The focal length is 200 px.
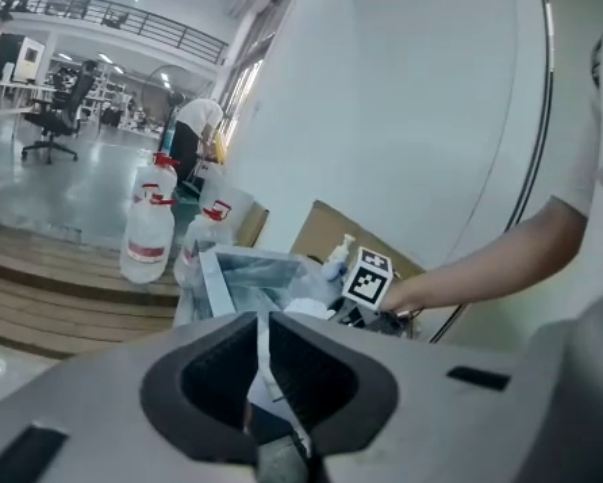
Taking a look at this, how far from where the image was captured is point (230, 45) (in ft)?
12.88

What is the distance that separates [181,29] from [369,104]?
6.90m

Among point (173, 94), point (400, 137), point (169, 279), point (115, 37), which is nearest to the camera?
point (400, 137)

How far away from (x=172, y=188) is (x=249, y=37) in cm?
553.6

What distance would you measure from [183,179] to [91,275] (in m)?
1.53

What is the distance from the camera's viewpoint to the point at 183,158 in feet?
6.13

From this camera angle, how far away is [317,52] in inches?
44.07

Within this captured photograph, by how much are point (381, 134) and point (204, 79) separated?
21.091 feet

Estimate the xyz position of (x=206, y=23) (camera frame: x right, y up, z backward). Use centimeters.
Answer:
(-244.5, 625.3, -344.2)

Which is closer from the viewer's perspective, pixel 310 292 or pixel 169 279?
pixel 310 292

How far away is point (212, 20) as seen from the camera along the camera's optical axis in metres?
3.48

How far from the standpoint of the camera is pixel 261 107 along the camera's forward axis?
65.99 inches

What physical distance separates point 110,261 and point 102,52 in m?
7.13

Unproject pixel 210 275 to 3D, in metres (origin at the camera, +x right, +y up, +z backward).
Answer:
(-0.219, -0.089, -0.470)

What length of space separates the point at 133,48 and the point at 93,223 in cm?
632.7

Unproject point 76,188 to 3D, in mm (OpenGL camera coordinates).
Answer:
(-1926, 385, -1075)

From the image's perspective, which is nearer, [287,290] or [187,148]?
[287,290]

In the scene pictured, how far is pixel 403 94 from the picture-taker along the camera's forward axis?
0.69m

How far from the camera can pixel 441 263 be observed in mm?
585

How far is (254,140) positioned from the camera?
5.477 ft

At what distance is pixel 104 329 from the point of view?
0.71m

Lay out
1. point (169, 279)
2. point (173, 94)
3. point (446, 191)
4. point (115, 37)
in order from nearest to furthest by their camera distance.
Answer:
point (446, 191) → point (169, 279) → point (173, 94) → point (115, 37)

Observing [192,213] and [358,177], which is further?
[192,213]
